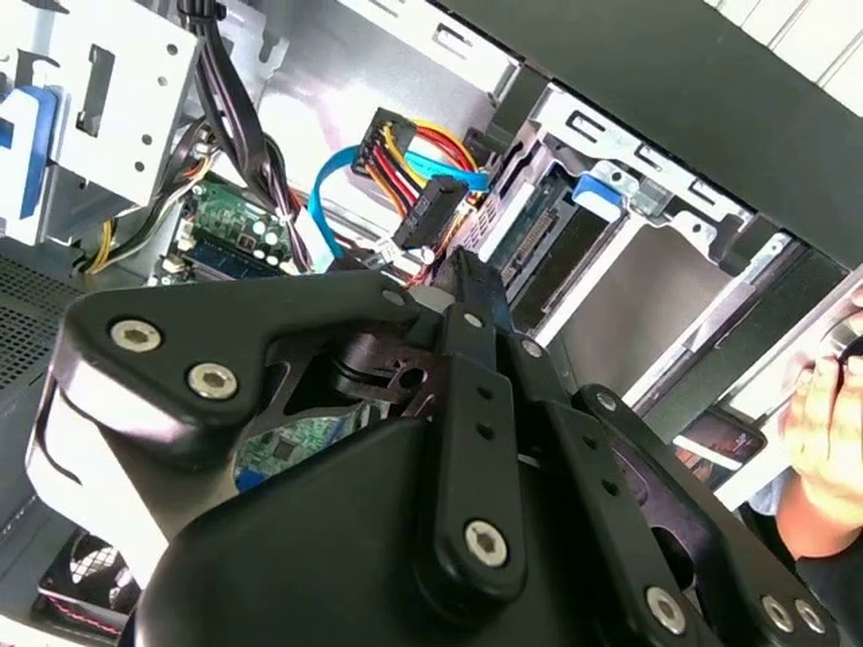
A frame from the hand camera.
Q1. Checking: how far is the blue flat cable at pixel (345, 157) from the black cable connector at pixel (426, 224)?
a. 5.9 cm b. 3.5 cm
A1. a

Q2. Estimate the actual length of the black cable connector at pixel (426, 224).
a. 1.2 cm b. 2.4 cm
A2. b

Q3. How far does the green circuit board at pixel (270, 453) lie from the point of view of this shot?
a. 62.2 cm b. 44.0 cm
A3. b

